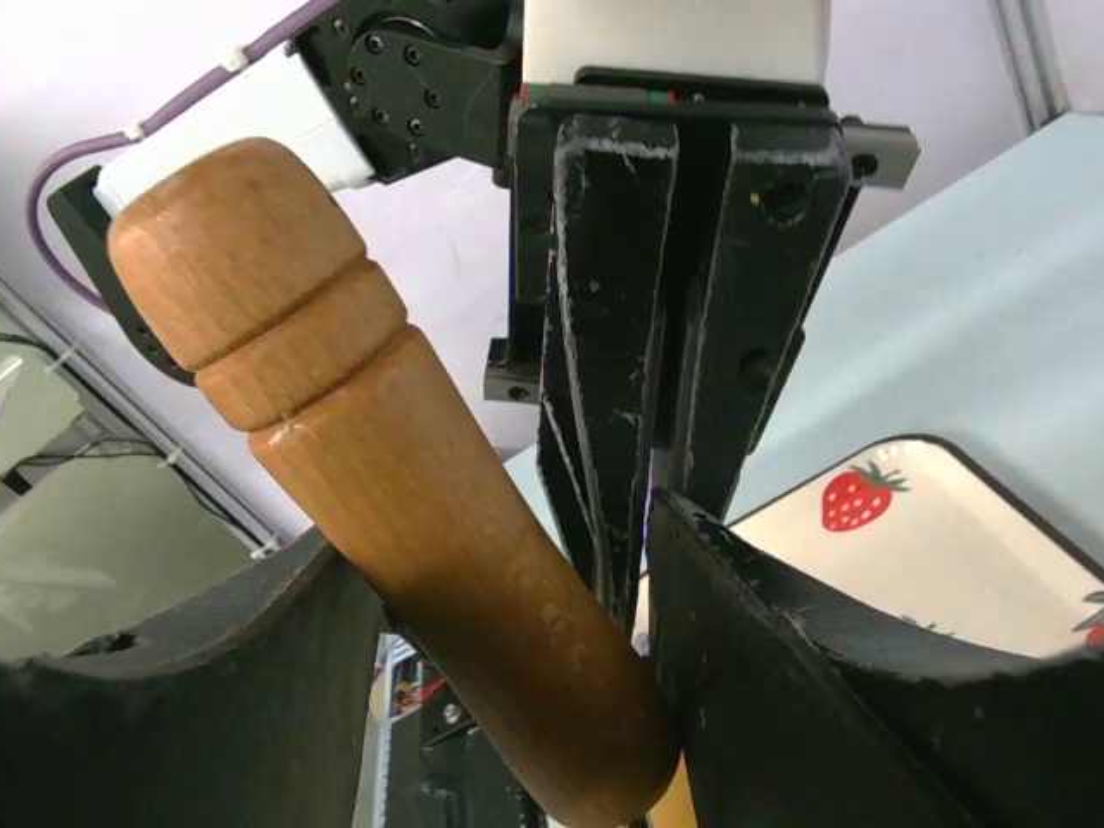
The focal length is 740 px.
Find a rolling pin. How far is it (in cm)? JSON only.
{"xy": [264, 297], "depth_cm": 9.6}
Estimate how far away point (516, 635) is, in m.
0.109
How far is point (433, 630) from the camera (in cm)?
11.1
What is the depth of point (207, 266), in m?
0.094
